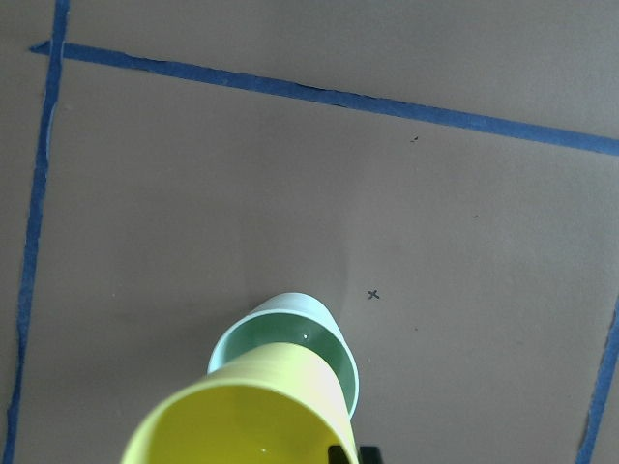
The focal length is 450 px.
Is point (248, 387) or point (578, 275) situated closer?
point (248, 387)

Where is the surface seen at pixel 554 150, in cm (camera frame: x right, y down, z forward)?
(15.8, -5.2, 28.9)

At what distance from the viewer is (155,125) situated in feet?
0.971

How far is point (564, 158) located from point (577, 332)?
0.384ft

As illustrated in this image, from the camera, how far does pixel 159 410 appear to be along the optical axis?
0.162 m

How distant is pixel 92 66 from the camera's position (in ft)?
0.963

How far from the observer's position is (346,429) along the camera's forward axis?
16.5 cm

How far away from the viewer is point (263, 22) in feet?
0.943

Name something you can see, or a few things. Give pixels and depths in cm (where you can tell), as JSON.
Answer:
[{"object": "yellow cup", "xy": [252, 417]}, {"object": "green cup", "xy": [291, 311], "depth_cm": 21.9}]

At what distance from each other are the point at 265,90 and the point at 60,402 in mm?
261

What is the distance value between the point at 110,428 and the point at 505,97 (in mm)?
352

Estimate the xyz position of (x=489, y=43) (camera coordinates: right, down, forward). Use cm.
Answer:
(11.4, -11.9, 28.4)

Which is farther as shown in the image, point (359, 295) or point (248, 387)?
point (359, 295)

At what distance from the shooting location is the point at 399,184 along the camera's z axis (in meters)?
0.294

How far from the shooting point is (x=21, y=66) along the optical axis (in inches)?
11.61

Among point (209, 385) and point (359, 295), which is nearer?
point (209, 385)

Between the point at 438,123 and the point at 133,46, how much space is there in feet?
0.671

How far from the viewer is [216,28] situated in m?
0.289
